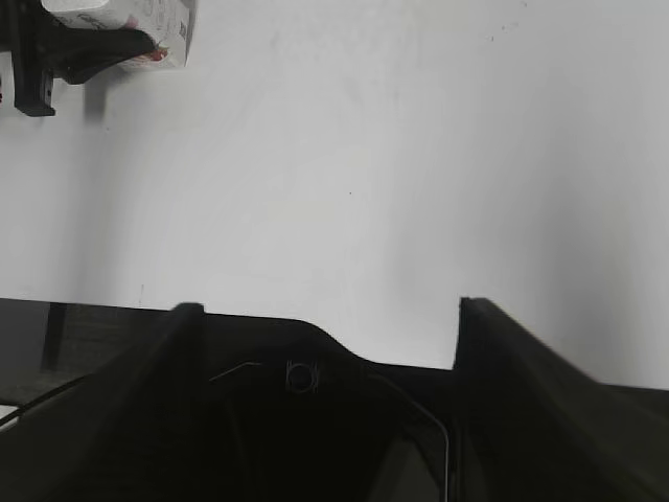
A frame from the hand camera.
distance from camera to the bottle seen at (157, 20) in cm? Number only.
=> 35.6
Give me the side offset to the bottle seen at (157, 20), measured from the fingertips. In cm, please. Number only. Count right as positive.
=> -11.5
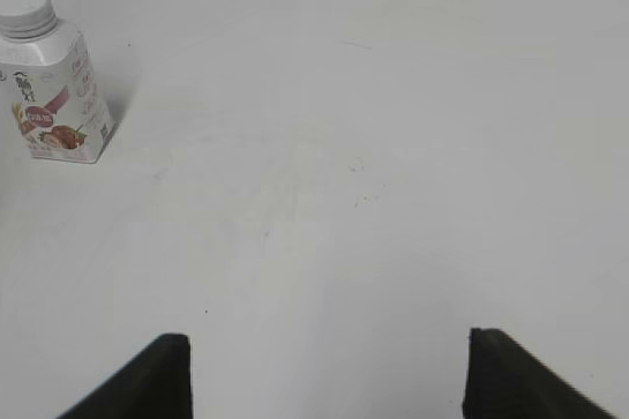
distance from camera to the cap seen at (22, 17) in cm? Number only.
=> 32.8
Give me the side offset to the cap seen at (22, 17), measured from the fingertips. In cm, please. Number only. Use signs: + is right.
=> -17.3
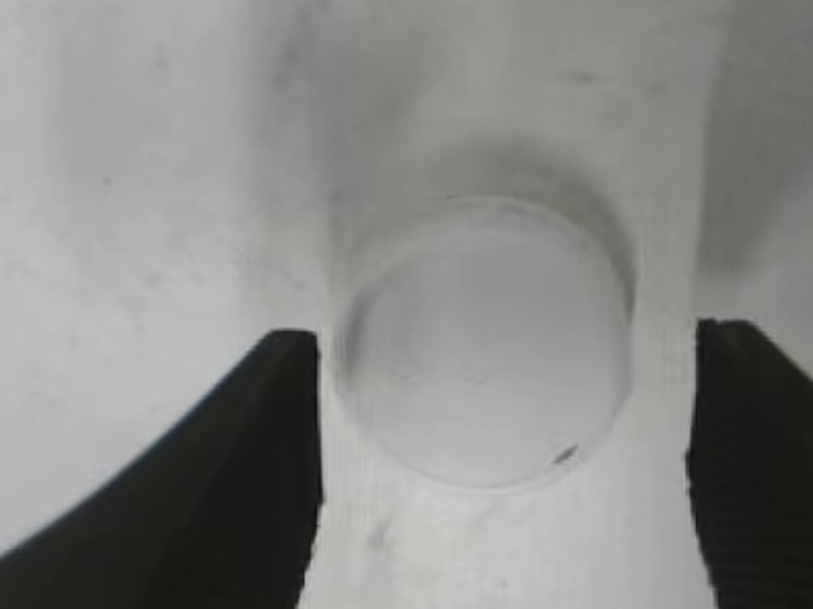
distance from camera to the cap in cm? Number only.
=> 12.8
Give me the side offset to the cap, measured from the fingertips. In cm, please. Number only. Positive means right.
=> -0.3
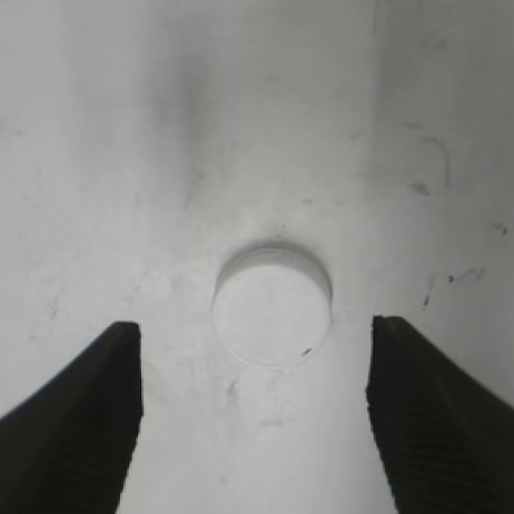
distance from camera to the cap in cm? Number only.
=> 17.2
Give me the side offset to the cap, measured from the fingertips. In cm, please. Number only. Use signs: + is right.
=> 0.6
